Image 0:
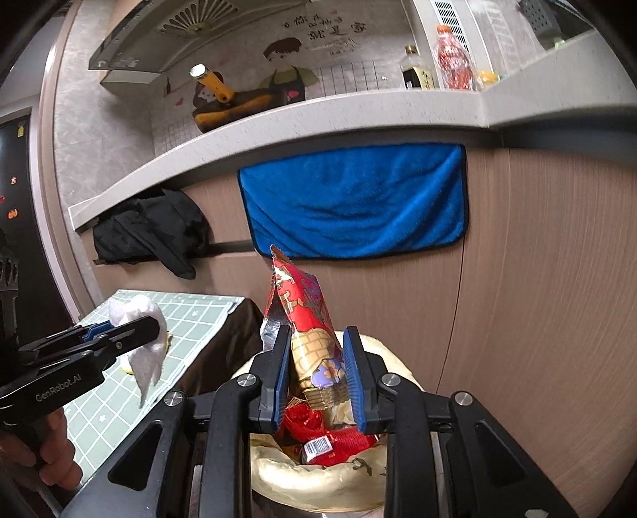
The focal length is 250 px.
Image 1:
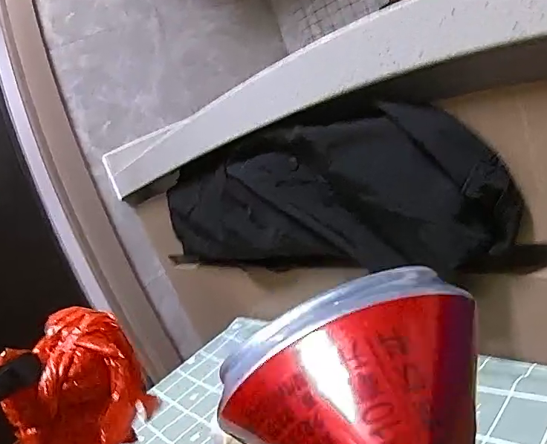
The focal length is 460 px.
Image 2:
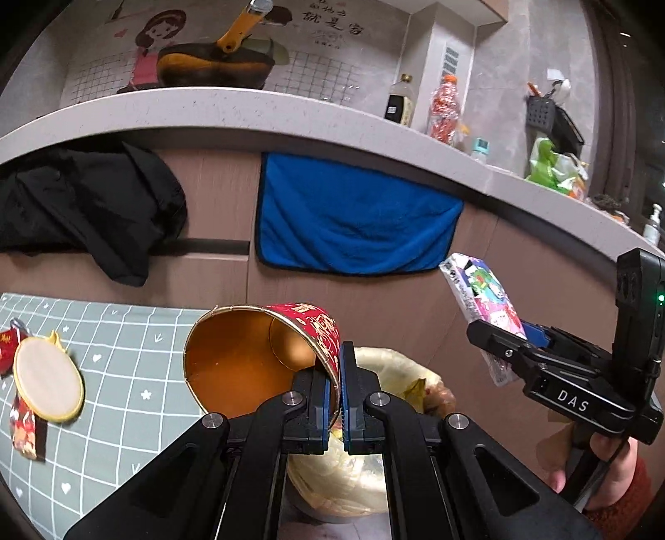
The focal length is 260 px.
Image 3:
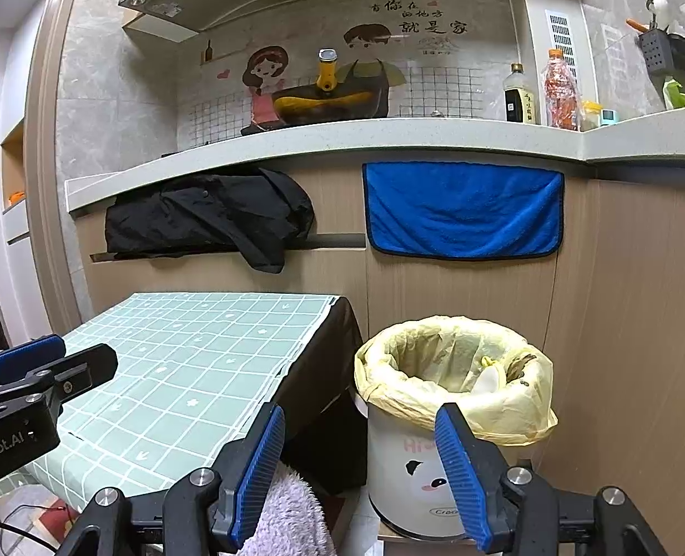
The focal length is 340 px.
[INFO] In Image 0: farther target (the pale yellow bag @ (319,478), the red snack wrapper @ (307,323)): pale yellow bag
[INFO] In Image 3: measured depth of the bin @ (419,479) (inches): 14.1
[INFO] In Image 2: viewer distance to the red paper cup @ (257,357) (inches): 5.5
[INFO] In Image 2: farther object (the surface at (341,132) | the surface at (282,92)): surface at (282,92)
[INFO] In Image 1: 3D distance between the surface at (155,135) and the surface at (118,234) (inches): 9.3
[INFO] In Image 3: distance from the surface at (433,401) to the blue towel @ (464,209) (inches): 14.1
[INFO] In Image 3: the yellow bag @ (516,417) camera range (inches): 12.5
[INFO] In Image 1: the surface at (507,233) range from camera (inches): 12.7
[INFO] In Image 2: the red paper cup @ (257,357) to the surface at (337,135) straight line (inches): 11.1
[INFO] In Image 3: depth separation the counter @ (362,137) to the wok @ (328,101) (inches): 8.0
